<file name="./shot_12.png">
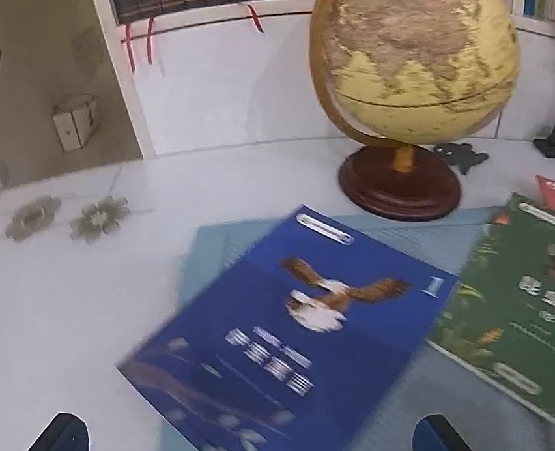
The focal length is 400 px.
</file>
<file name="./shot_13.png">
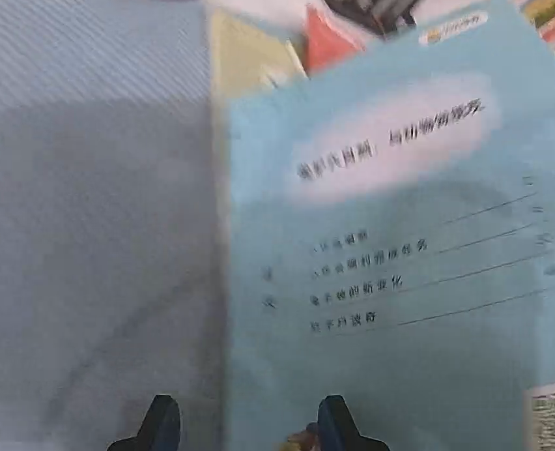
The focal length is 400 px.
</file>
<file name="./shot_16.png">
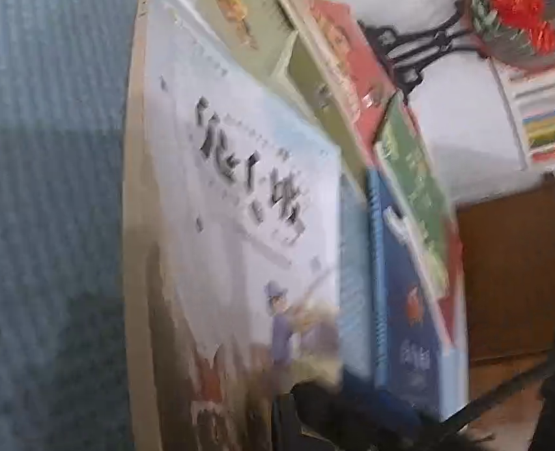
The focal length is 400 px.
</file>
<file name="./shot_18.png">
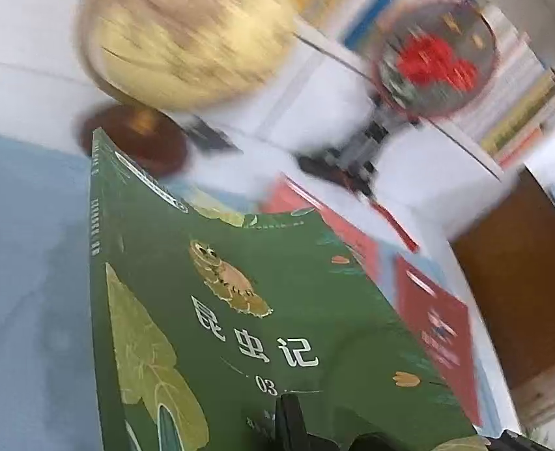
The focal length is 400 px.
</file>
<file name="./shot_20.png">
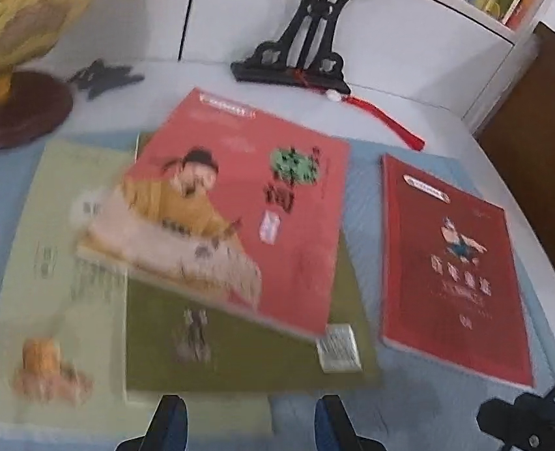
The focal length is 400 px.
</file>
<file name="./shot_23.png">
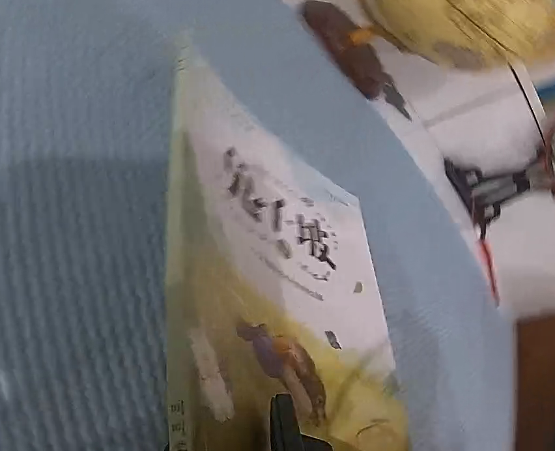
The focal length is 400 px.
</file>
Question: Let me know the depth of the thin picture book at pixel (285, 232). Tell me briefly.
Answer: Estimated at 17.9 cm.

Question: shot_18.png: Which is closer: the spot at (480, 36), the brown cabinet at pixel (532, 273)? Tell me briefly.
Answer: Closer: the spot at (480, 36)

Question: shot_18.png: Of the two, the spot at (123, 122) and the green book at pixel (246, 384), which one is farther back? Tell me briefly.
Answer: The spot at (123, 122), I'd say.

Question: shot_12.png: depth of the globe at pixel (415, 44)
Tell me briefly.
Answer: It's roughly 24.8 cm from the lens.

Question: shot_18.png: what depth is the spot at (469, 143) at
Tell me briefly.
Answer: That's 67.1 cm.

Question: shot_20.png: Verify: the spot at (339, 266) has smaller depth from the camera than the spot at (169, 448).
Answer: no

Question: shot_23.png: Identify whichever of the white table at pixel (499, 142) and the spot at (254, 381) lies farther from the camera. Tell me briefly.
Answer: The white table at pixel (499, 142), I'd say.

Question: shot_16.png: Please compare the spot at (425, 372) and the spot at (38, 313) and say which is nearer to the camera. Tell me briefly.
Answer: The closer one is the spot at (38, 313).

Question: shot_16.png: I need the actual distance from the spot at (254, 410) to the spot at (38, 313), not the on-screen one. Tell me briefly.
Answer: Around 8.0 cm, point to point.

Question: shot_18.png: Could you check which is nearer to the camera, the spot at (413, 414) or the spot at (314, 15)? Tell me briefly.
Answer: The spot at (413, 414), by the look of it.

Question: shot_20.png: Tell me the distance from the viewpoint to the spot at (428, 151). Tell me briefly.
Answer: It's about 49.1 cm away.

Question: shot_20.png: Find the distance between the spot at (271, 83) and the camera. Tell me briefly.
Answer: Approximately 47.0 cm.

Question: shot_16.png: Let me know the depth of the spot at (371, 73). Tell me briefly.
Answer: Depth: 40.2 cm.

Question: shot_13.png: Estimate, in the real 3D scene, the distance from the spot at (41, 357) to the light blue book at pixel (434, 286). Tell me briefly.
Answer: Best guess: 13.3 cm.

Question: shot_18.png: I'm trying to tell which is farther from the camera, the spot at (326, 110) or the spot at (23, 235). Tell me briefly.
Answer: Looks like the spot at (326, 110).

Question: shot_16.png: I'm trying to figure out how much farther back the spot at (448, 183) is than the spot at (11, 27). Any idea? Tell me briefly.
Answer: That's about 66.3 cm.

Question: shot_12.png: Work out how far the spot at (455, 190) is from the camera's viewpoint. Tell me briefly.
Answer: About 39.5 cm from the camera.

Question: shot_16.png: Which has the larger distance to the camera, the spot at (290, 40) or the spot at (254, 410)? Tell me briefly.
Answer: The spot at (290, 40) is the farther one.

